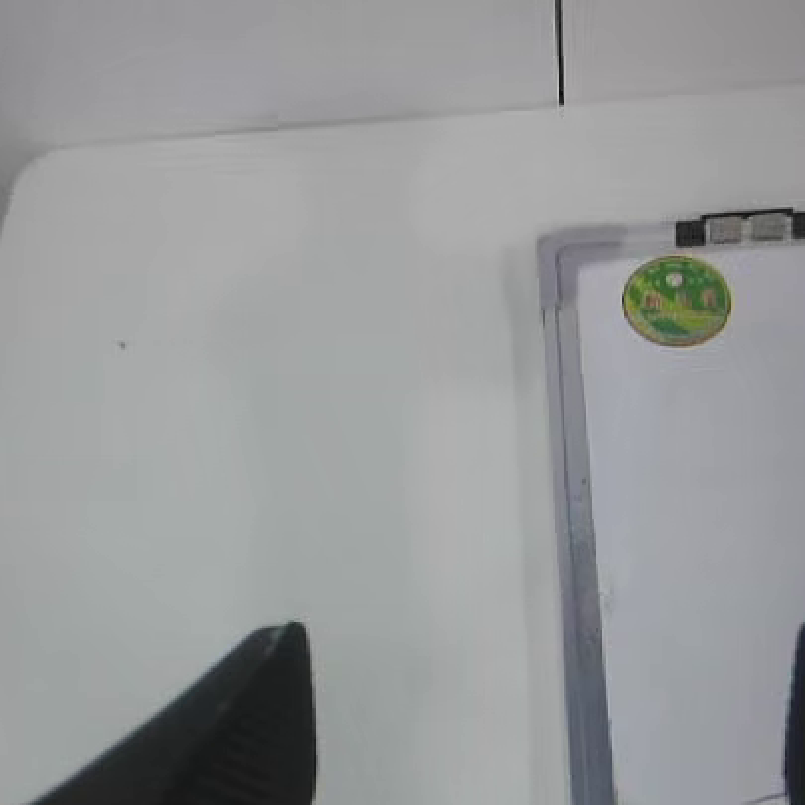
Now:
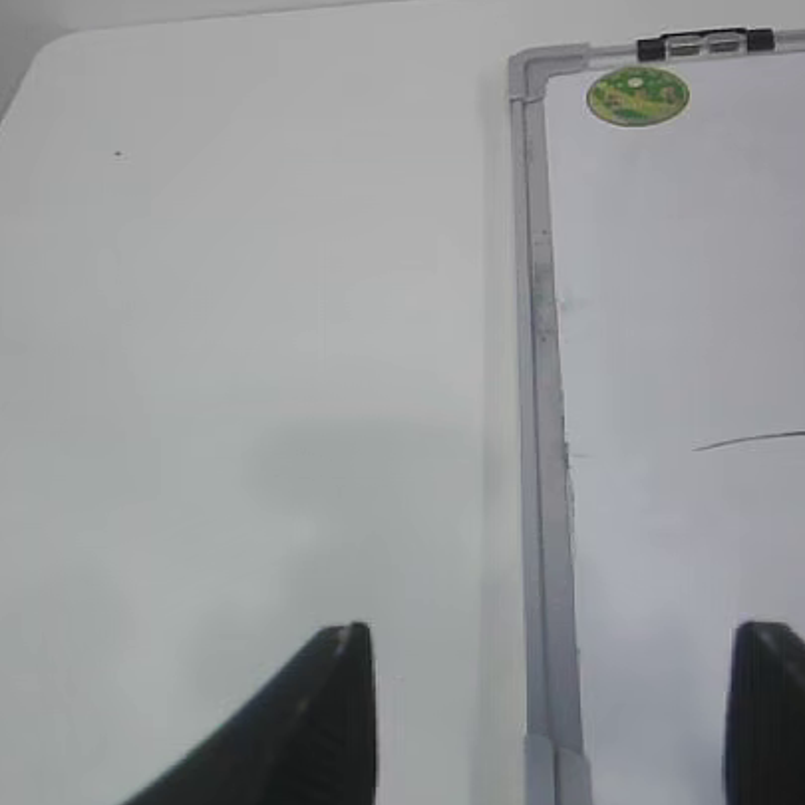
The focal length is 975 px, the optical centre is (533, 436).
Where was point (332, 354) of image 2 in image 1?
[373, 650]
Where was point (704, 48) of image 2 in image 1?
[747, 234]
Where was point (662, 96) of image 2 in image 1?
[704, 302]
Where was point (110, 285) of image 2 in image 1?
[136, 545]
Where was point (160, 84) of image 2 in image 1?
[161, 249]
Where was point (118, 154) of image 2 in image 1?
[126, 353]
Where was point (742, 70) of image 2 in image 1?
[789, 267]
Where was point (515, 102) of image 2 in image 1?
[547, 310]
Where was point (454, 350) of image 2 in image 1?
[496, 650]
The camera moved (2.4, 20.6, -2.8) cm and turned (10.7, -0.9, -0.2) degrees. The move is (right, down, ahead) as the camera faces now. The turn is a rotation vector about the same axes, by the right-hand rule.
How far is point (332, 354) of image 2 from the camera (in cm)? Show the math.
Match in image 1: (373, 650)
Lens distortion: small
Corrected for the turn = (373, 650) rotated by (-10.7, 0.9, 0.2) degrees = (378, 850)
Parallax in y = 850 − 354 = 496 px
Pixels from centre = 850 − 436 = 414 px
Depth = (focal length × move down − pixels from centre × move ahead) ÷ parallax = (975 × 20.6 − 414 × (-2.8)) ÷ 496 = (20085 − (-1159.2)) ÷ 496 = 21244.2 ÷ 496 = 42.8 cm
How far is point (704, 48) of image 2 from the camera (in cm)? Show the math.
Match in image 1: (747, 234)
Lens distortion: small
Corrected for the turn = (747, 234) rotated by (-10.7, 0.9, 0.2) degrees = (759, 419)
Parallax in y = 419 − 48 = 371 px
Pixels from centre = 419 − 436 = -17 px
Depth = (focal length × move down − pixels from centre × move ahead) ÷ parallax = (975 × 20.6 − (-17) × (-2.8)) ÷ 371 = (20085 − 47.6) ÷ 371 = 20037.4 ÷ 371 = 54.0 cm
